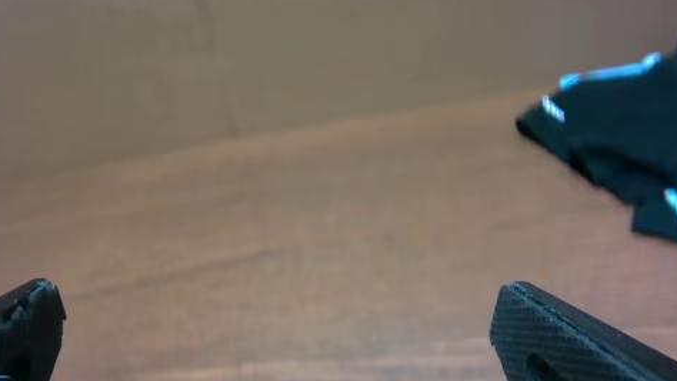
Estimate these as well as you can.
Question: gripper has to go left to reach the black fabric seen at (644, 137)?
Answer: nope

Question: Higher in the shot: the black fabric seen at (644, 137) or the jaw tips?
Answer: the black fabric seen at (644, 137)

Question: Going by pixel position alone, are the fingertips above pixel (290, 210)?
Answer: nope

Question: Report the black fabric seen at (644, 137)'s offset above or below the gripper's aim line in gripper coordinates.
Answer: 0.090 m down

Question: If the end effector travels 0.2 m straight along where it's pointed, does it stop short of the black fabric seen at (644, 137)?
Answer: yep

